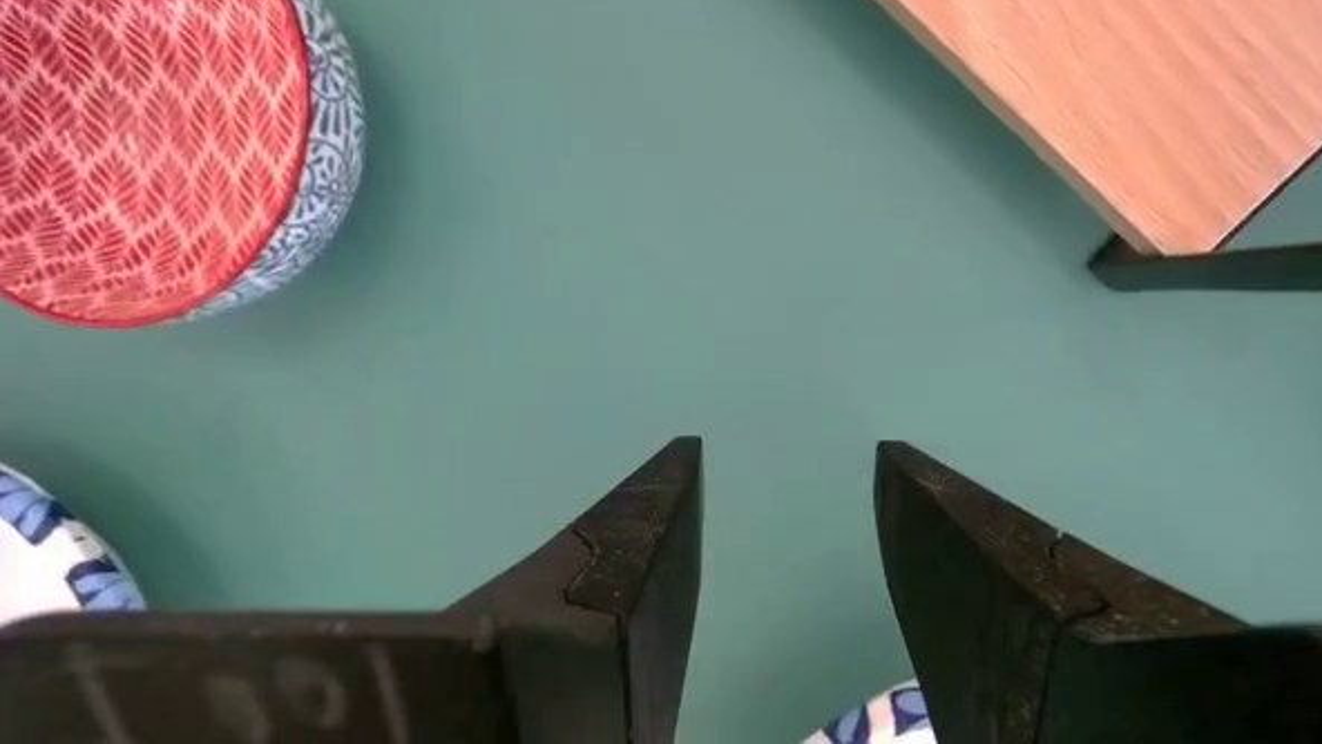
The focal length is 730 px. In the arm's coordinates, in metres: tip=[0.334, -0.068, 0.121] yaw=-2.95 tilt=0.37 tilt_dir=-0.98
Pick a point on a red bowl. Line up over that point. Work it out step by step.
Red bowl: pixel (157, 106)
Going straight down, the gripper lands at: (815, 397)
Gap right in the picture ≈ -0.214 m
Gap up in the picture ≈ 0.094 m
Picture right, in the arm's axes = (cos(yaw), sin(yaw)) = (cos(-2.95), sin(-2.95)) = (-0.982, -0.190)
Picture up, in the arm's axes = (-sin(yaw), cos(yaw)) = (0.190, -0.982)
Move = gap right × picture right + gap up × picture up = -0.214 × (-0.982, -0.190) + 0.094 × (0.190, -0.982) = (0.228, -0.052) m
Target = tip + move = (0.334, -0.068) + (0.228, -0.052) = (0.562, -0.120) m
Length of the move = √(0.228² + (-0.052)²) = 0.234 m
Lined up before the move (within 0.02 m)? 0.234 ≥ 0.02, so no
